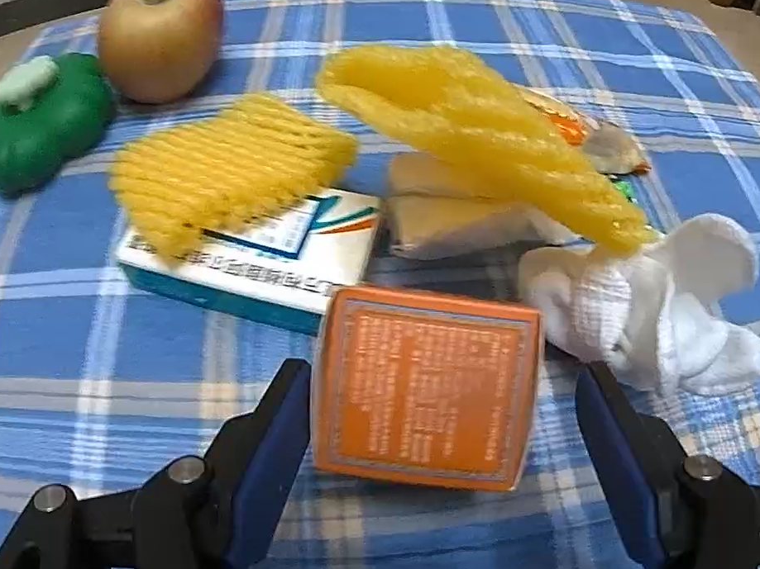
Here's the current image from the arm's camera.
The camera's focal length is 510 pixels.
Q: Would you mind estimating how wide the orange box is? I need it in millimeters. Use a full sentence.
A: The width across the orange box works out to 50 mm.
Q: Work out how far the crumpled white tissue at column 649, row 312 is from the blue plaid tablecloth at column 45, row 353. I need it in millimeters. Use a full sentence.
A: The actual distance between the crumpled white tissue and the blue plaid tablecloth is close to 202 mm.
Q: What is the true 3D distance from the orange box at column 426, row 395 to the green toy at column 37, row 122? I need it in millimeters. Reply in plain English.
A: Straight-line distance, the orange box to the green toy: 222 mm.
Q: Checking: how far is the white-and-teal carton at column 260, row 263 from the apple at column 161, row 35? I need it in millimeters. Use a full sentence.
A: The 3D distance between the white-and-teal carton and the apple comes to 129 mm.
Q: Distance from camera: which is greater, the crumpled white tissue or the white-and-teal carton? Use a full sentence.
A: Of the crumpled white tissue and the white-and-teal carton, the one farther from the camera is the white-and-teal carton.
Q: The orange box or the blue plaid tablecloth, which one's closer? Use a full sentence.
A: Of the orange box and the blue plaid tablecloth, the one nearer the lens is the orange box.
